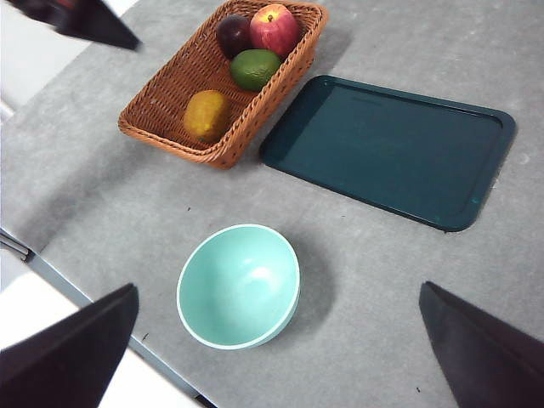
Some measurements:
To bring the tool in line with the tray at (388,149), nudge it right.
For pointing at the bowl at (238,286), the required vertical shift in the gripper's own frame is down.
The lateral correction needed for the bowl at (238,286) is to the left.
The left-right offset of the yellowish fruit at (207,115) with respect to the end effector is 3.7 inches left.
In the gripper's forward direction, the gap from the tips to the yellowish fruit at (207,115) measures 16.0 inches.
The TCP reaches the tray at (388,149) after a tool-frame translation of 5.0 inches right, 1.3 inches down and 13.3 inches forward.
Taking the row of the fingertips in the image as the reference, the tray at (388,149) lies above it.
